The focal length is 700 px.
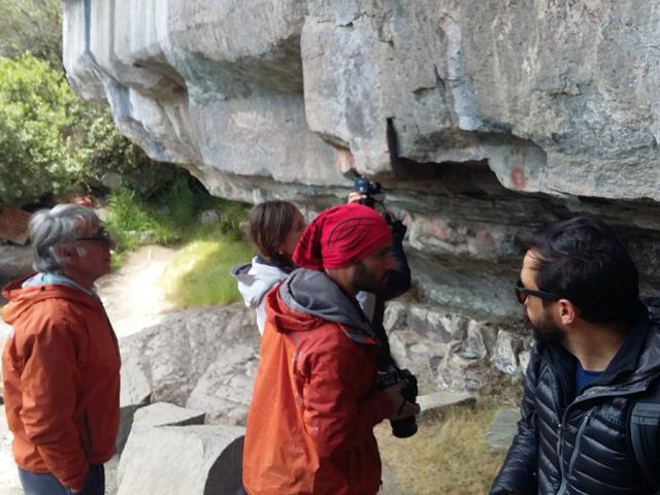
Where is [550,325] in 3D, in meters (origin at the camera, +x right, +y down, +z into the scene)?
(0.51, 0.18, 1.66)

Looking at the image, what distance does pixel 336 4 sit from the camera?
3.19 metres

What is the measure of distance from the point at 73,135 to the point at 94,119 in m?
0.47

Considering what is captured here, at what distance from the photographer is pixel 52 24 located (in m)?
14.0

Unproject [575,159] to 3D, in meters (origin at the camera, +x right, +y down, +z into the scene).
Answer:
(0.88, -0.31, 2.53)

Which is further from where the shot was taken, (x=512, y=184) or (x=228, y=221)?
(x=228, y=221)

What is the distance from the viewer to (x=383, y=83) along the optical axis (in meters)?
3.18

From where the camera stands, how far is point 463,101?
2836mm

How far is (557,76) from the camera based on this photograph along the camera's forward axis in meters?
2.38

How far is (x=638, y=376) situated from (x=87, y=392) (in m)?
1.73

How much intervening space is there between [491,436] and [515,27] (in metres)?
2.50

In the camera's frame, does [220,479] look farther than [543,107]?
Yes

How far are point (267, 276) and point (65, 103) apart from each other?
11.1 m

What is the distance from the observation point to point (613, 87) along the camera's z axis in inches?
87.5

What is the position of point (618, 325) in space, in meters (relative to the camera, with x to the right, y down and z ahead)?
(0.65, 0.17, 1.60)

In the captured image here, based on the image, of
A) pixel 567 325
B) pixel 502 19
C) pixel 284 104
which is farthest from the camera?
pixel 284 104

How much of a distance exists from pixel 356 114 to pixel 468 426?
2036mm

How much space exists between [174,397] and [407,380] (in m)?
3.52

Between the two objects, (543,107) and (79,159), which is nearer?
(543,107)

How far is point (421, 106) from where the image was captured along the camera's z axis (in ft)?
10.0

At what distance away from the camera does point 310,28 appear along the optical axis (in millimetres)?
3384

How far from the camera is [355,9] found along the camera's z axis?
10.2 ft

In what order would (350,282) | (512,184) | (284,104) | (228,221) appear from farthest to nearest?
(228,221) > (284,104) > (512,184) > (350,282)
